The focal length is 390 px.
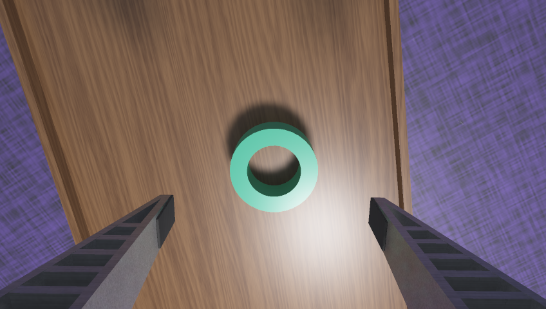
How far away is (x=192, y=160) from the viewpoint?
9.87 inches

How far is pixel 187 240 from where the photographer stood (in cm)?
26.7

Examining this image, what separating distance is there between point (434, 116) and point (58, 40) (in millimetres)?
230

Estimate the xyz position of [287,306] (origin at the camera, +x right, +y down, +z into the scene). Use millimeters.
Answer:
(10, 108, 281)

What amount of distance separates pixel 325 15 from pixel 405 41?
51 millimetres

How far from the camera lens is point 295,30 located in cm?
22.8

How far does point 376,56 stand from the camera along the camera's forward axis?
0.762 ft

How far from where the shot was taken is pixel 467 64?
0.24 metres

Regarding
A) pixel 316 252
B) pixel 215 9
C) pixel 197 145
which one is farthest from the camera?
pixel 316 252

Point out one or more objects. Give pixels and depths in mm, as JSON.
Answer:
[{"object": "tray", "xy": [185, 120], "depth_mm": 243}]

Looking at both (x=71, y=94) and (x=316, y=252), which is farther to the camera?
(x=316, y=252)

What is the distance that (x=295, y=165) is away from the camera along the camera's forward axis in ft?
0.82

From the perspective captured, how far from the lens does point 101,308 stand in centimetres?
9.2

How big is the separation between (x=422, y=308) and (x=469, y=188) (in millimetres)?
181

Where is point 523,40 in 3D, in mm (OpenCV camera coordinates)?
(147, -67, 232)

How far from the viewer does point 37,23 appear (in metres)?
0.23

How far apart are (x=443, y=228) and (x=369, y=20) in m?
0.15

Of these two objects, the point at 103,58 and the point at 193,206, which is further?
the point at 193,206
